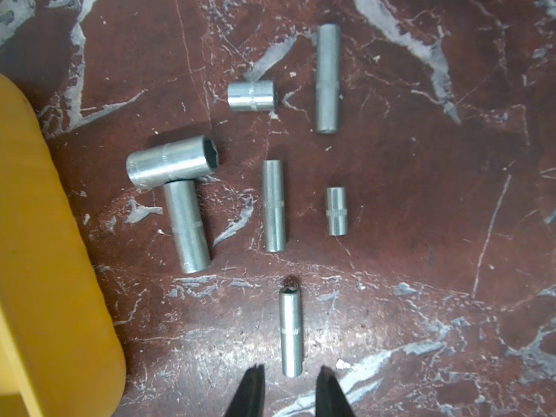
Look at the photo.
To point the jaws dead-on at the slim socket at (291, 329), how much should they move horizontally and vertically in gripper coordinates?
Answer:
right: 0.001 m / down: 0.037 m
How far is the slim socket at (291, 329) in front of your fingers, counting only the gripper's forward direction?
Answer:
0.056 m
